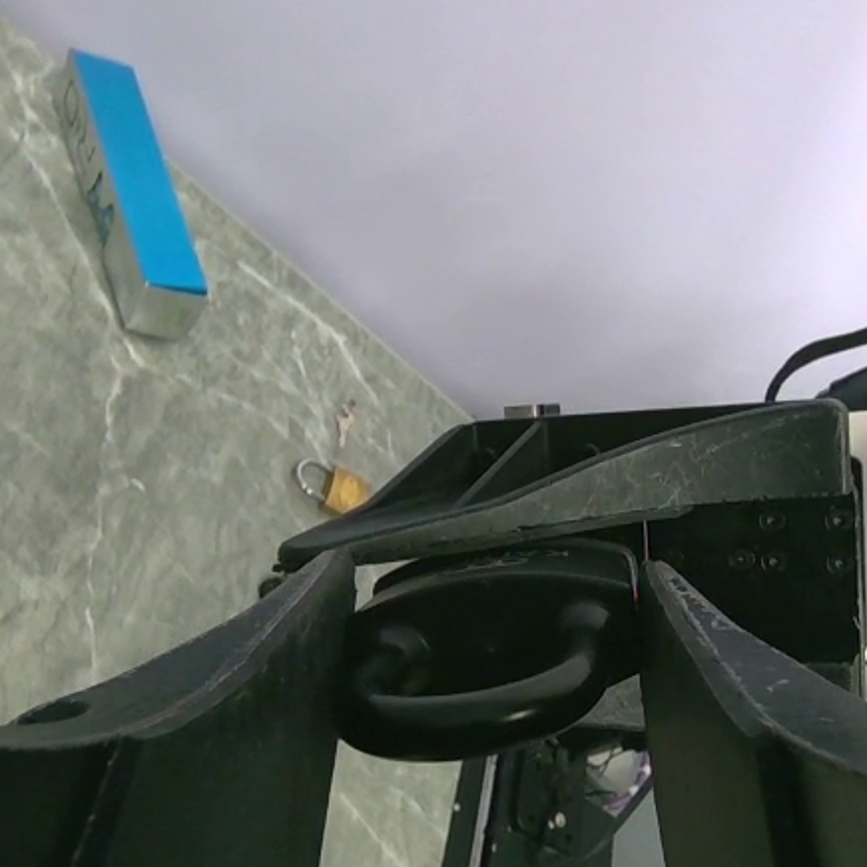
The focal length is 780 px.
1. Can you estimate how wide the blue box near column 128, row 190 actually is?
That'd be about 5.6 cm.
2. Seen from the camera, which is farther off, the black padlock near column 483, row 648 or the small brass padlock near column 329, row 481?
The small brass padlock is the more distant one.
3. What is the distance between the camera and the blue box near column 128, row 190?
I'd say 48.2 cm.
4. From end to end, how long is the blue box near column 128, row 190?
Somewhere around 19.8 cm.
